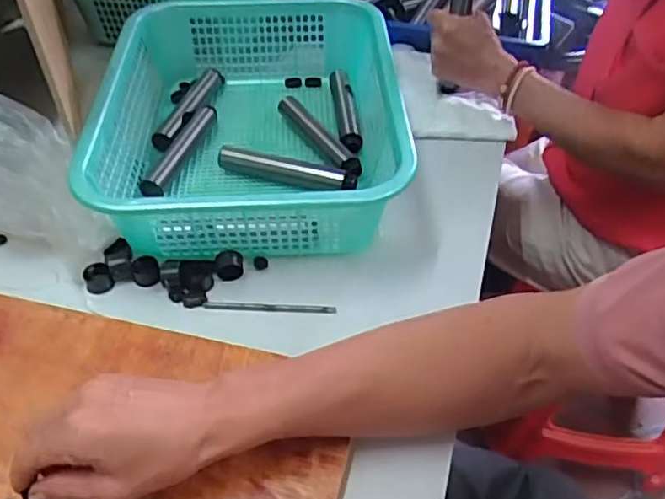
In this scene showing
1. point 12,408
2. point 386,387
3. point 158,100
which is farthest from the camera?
point 158,100

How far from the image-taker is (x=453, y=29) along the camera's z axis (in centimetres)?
69.1

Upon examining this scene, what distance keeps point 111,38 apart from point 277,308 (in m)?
0.497

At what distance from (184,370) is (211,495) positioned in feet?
0.337

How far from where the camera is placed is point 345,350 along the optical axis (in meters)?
0.424

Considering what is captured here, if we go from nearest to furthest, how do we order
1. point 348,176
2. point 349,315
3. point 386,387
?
point 386,387
point 349,315
point 348,176

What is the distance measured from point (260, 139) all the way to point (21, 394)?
1.221ft

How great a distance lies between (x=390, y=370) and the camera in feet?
1.350

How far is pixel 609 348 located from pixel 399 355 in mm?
131

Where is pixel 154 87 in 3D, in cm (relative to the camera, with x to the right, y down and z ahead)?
(-20.9, -18.9, 72.0)

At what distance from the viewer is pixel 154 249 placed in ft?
1.885

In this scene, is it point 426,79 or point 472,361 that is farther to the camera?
point 426,79

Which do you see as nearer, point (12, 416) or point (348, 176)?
point (12, 416)

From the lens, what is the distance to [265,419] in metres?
0.392

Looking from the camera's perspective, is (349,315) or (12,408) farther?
(349,315)

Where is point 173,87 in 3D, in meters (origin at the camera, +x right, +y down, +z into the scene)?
(-0.196, -0.198, 0.755)

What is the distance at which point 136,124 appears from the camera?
0.651m

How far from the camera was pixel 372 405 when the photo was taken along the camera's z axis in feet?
1.342

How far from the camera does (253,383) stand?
0.405 metres

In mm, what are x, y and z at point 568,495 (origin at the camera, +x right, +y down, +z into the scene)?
(213, 223, 548)

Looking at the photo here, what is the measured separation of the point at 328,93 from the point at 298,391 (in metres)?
0.469

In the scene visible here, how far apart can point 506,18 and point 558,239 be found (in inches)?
11.70

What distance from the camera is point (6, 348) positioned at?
0.491m
